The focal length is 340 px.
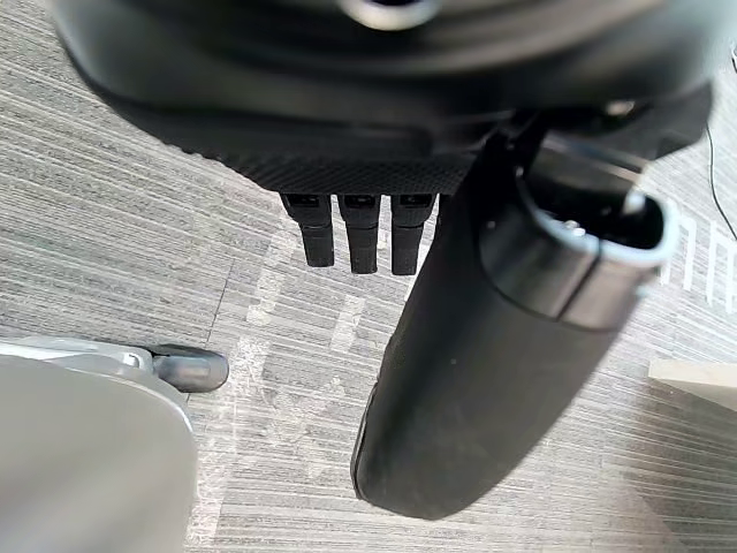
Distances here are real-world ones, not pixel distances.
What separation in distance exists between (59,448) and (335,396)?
1.806ft

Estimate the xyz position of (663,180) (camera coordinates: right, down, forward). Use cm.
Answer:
(93.8, -37.9, 115.3)

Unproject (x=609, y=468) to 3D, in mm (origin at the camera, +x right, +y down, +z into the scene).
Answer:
(572, 445, 873)

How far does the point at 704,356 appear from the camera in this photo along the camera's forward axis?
1131 millimetres

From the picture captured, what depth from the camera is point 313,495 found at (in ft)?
1.996

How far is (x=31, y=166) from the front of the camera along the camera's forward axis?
47.7 centimetres

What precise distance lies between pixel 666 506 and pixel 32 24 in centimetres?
171.1

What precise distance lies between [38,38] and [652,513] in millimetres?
1636

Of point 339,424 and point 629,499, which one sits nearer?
point 339,424

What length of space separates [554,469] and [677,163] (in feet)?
3.783

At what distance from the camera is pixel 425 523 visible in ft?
2.229

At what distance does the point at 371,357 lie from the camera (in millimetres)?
670

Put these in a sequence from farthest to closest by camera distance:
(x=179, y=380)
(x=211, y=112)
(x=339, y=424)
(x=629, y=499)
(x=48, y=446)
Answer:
(x=629, y=499) → (x=339, y=424) → (x=179, y=380) → (x=48, y=446) → (x=211, y=112)

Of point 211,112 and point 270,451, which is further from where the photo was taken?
point 270,451

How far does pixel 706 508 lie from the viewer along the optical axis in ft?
3.386

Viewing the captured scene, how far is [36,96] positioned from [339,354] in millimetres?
604

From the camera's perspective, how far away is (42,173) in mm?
483

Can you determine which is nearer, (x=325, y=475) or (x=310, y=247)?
(x=310, y=247)

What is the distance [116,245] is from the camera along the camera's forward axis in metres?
0.517

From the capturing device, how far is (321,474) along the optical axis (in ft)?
2.025

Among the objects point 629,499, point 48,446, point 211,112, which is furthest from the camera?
point 629,499

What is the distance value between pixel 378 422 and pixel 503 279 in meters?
0.044

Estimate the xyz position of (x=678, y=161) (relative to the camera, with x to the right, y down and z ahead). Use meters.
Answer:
(1.044, -0.465, 1.214)
